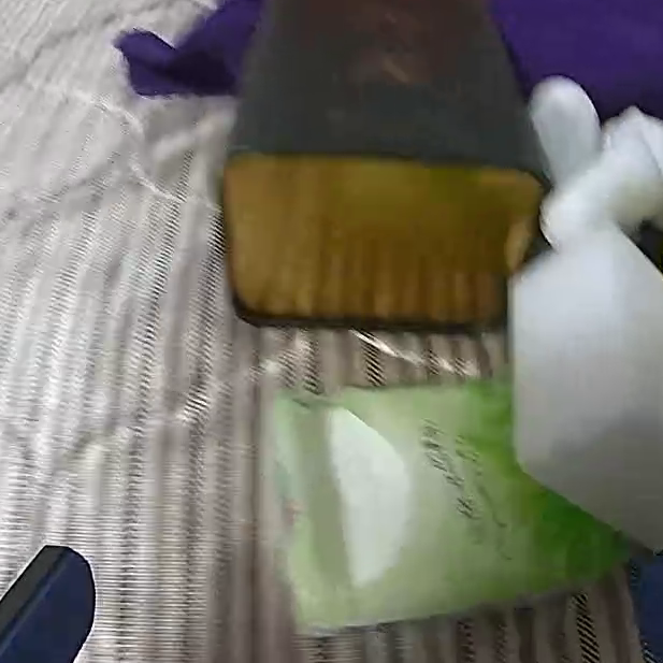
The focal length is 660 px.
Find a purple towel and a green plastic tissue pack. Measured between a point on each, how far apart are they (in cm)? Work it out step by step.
Purple towel: at (661, 28), depth ≈ 32.6 cm
Green plastic tissue pack: at (405, 499), depth ≈ 13.3 cm
Offset in the image plane ≈ 28.0 cm
Depth offset = 32.6 − 13.3 = 19.3 cm
Total distance = √(offset in the image plane² + depth offset²) = √(28.0² + 19.3²) = 34.0 cm
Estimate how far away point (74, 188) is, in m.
0.222
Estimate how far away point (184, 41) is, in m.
0.229
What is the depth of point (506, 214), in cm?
15.5
